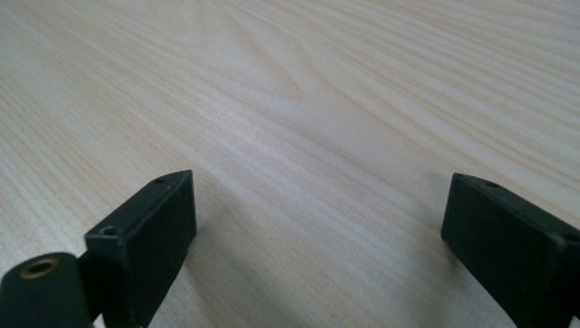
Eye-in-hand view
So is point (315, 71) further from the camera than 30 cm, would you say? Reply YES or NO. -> NO
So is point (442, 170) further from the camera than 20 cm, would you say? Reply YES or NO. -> NO
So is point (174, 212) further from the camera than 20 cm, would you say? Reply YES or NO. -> NO
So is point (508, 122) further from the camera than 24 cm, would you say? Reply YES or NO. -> NO
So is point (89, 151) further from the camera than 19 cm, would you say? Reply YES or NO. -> NO
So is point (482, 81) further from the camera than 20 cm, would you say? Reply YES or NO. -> NO
